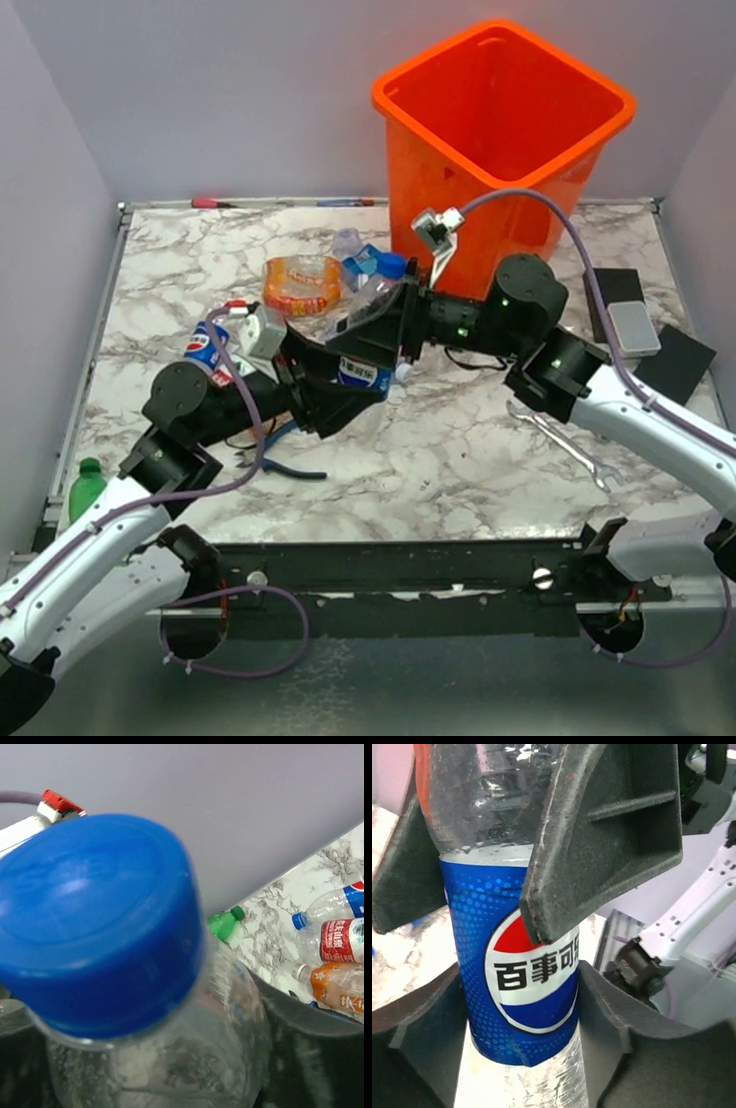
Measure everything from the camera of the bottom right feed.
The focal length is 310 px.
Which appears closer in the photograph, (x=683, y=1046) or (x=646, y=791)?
(x=683, y=1046)

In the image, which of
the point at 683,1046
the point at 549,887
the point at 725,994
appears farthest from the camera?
the point at 725,994

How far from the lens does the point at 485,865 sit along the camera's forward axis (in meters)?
0.090

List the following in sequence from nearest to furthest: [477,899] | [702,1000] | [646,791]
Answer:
1. [477,899]
2. [646,791]
3. [702,1000]

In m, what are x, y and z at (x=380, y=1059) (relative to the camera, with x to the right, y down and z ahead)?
(-0.036, 0.028, 0.061)

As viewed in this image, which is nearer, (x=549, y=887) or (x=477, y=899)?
(x=549, y=887)

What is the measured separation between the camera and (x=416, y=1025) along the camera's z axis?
8.0 cm

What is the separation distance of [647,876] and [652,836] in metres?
0.018

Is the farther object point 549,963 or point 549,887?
point 549,963

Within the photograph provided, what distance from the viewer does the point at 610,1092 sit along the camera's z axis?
0.083 meters

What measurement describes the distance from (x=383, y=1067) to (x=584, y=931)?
0.694 metres

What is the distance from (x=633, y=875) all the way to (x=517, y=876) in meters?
0.042

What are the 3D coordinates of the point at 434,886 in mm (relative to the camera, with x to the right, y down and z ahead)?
(-47, -16, 121)

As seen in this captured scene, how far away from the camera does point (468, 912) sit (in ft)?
0.320

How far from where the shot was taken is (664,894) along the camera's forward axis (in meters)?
0.789

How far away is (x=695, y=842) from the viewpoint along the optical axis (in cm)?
70.0

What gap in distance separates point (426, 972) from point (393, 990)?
6.0cm

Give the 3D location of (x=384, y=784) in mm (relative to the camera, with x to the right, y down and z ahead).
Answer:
(-465, -392, 825)

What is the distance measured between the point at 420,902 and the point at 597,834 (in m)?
0.070

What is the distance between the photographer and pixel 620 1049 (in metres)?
0.073

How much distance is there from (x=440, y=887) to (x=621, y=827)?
0.074m

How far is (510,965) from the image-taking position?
0.335 ft

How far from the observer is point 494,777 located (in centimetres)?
8.5
